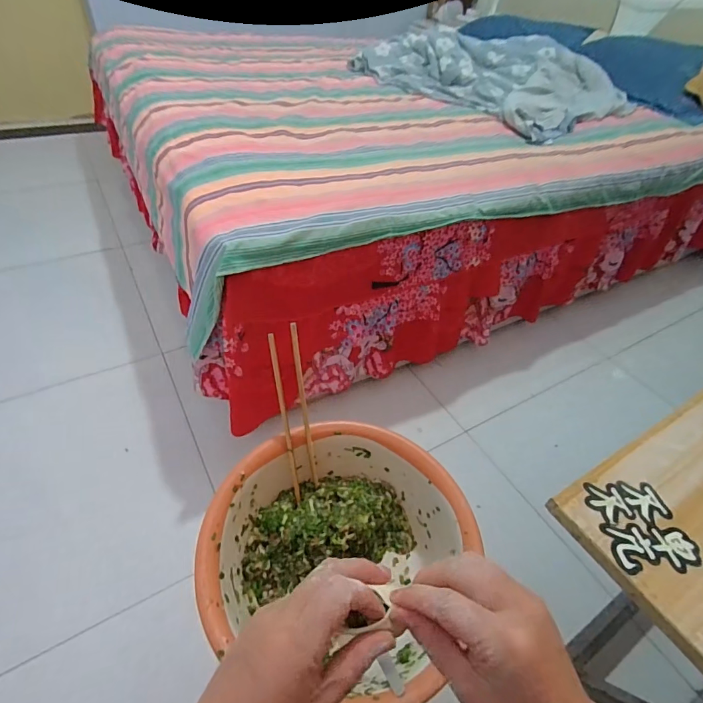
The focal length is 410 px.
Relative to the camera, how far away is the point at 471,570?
250 mm

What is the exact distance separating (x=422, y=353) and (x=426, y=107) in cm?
80.8

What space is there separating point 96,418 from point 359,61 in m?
1.527

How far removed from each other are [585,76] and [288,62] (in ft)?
3.792

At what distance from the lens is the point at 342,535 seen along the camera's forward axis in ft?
1.629

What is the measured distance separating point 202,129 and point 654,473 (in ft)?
3.493

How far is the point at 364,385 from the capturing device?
3.634 ft

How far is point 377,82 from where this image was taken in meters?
1.469

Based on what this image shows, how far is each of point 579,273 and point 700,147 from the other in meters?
0.551

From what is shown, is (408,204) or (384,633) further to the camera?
(408,204)

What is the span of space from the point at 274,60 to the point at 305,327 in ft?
4.229

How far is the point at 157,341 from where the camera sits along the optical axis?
3.863ft

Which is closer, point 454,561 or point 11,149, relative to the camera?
point 454,561

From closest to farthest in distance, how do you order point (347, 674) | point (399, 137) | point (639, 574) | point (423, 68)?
1. point (347, 674)
2. point (639, 574)
3. point (399, 137)
4. point (423, 68)

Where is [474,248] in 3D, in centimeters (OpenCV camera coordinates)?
(28.6, -24.0, 95.9)

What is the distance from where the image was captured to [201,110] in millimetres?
1022

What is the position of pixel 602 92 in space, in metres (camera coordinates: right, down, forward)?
(0.987, -1.019, 1.627)

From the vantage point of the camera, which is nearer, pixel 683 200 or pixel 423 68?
pixel 683 200

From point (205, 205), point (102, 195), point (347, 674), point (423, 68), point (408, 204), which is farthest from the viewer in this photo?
point (102, 195)

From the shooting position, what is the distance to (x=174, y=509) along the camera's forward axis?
848 mm

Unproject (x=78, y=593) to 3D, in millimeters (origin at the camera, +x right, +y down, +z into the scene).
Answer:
(-501, 443, 759)

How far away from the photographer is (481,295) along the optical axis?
1.076 metres

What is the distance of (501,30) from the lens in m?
2.151
